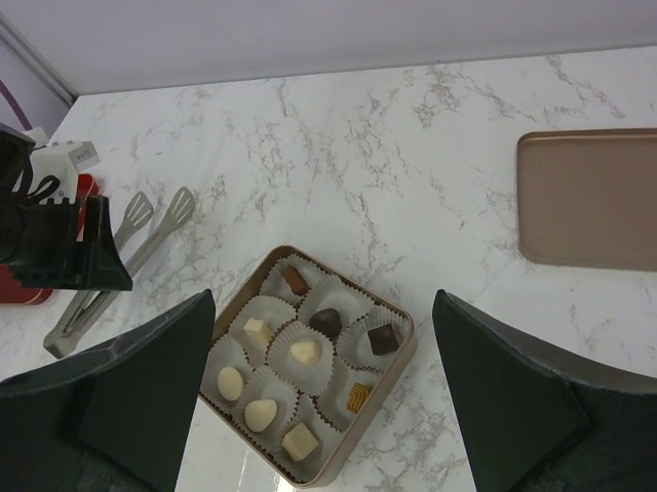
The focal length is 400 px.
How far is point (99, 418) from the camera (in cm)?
7.6
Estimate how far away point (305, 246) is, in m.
0.518
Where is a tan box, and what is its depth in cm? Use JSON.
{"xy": [380, 394], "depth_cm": 37.5}
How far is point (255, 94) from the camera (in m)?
0.702
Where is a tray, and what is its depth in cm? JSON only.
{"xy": [587, 197], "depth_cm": 45.6}
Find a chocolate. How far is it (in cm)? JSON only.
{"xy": [384, 342], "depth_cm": 41.2}
